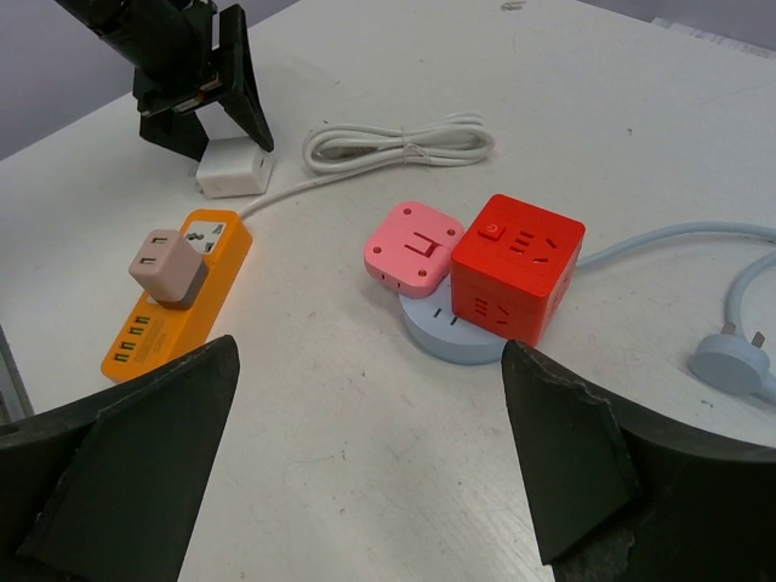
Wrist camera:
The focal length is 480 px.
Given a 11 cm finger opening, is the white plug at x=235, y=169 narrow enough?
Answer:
Yes.
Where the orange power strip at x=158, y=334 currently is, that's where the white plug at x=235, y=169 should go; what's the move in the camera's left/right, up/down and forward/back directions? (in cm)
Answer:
2.5 to the left, 14.5 down and 9.5 back
